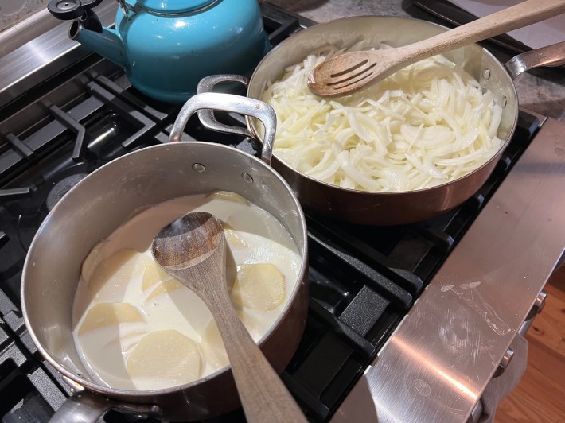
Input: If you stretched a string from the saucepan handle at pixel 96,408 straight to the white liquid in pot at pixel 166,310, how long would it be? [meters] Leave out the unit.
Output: 0.141
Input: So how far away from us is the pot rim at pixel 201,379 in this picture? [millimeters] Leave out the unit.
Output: 454
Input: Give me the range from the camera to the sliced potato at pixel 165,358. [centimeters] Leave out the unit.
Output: 54.8
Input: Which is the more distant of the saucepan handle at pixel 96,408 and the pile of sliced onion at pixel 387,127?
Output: pile of sliced onion
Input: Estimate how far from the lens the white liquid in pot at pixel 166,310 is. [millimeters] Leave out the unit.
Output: 588
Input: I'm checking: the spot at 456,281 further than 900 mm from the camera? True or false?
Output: False.
